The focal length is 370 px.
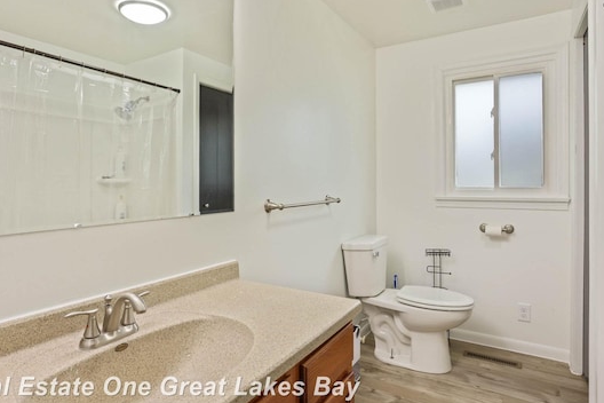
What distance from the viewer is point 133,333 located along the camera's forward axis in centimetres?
99

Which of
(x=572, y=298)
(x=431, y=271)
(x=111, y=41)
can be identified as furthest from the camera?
(x=431, y=271)

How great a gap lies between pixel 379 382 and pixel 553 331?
1.30m

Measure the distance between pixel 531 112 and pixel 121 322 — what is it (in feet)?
9.28

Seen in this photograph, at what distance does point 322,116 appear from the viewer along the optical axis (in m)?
2.25

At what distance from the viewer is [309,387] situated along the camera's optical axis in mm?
992

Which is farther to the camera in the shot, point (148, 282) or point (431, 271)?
point (431, 271)

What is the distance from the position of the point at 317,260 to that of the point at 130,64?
1471 millimetres

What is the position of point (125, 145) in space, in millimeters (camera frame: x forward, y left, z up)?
(1137, 561, 177)

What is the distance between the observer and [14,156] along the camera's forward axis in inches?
34.8

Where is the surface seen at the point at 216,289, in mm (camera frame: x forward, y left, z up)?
(1396, 324, -330)

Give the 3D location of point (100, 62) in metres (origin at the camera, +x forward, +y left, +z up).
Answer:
(1.06, 0.61, 0.42)

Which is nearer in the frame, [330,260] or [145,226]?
[145,226]

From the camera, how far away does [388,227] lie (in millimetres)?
3075

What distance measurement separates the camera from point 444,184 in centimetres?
286

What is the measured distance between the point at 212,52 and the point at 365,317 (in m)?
2.20

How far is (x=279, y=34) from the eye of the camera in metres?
1.84

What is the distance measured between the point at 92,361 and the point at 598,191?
1786mm

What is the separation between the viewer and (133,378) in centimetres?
94

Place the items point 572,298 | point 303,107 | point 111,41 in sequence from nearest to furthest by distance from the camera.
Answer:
point 111,41 < point 303,107 < point 572,298

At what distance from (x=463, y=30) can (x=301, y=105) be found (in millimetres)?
1568

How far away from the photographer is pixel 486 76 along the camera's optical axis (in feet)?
8.92

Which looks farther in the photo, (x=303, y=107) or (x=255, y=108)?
(x=303, y=107)
